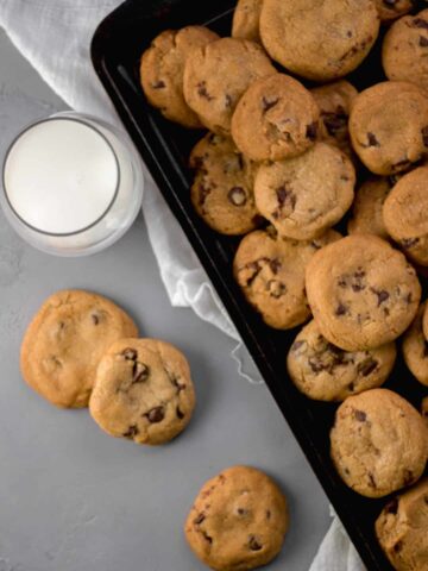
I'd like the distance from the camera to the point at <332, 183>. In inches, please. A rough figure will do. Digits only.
32
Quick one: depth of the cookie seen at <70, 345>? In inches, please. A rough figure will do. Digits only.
36
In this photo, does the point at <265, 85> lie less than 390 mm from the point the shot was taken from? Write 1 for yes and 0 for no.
0
